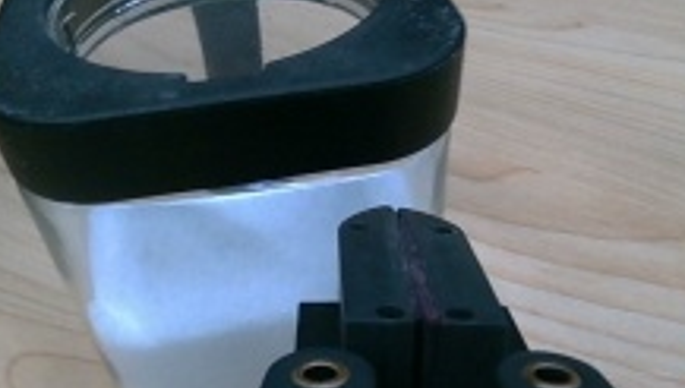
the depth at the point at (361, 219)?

~9.9 centimetres

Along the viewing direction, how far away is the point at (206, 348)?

~11.5 centimetres

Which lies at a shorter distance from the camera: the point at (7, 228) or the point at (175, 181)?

the point at (175, 181)

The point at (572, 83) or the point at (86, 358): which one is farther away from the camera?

the point at (572, 83)

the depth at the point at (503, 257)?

~17.9 centimetres

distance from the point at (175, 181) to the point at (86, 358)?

~7.8 centimetres

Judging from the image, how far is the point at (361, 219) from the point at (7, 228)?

~14.0 centimetres

